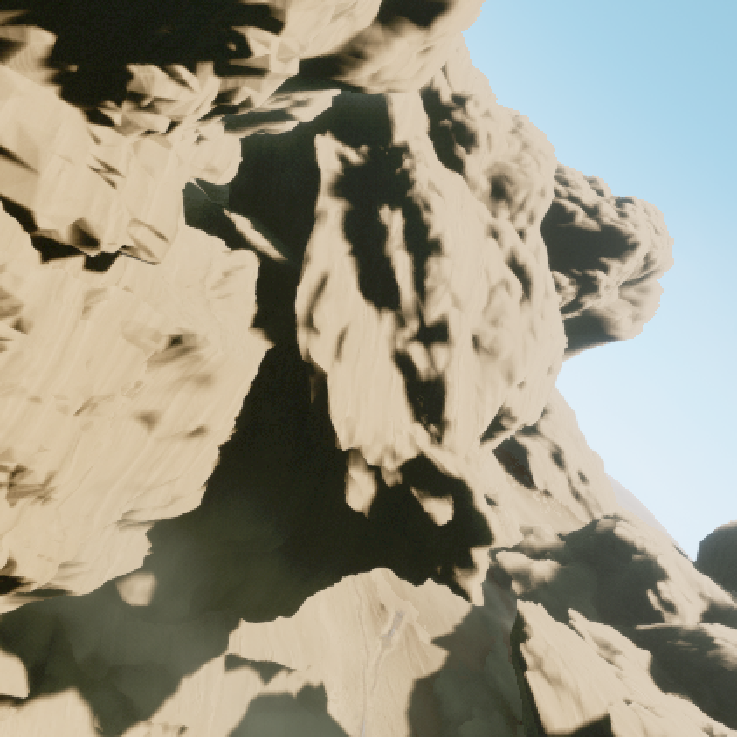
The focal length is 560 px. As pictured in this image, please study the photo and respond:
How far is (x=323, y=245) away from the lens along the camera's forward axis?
1344 inches

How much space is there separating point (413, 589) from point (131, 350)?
170ft

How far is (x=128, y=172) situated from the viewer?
57.8 feet

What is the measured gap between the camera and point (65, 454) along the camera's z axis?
18.6 metres

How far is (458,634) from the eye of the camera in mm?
61173

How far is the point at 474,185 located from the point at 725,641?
51.3 meters

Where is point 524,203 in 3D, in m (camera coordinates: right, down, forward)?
(13.12, -13.83, 45.64)

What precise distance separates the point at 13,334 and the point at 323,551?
2356 centimetres

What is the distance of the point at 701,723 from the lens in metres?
44.8

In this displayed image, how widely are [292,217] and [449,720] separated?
46.2 metres

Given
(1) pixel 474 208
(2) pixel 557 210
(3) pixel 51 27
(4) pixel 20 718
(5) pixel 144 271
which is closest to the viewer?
(3) pixel 51 27

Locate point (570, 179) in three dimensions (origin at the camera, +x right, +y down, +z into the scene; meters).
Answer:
(21.96, -20.61, 59.02)

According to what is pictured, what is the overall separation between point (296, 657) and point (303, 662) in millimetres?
826

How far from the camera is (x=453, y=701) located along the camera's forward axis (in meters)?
53.4

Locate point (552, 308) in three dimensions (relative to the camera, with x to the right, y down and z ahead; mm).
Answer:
(14469, -4778, 42914)

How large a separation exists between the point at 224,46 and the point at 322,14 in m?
3.75

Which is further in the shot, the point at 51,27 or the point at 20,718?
the point at 20,718

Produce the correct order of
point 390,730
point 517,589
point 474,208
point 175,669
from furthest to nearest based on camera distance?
point 517,589 → point 390,730 → point 474,208 → point 175,669

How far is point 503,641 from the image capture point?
6314 centimetres

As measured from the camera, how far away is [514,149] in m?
46.7

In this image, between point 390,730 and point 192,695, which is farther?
point 390,730

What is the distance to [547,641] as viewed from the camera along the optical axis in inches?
1602

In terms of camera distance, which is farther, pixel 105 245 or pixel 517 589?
pixel 517 589
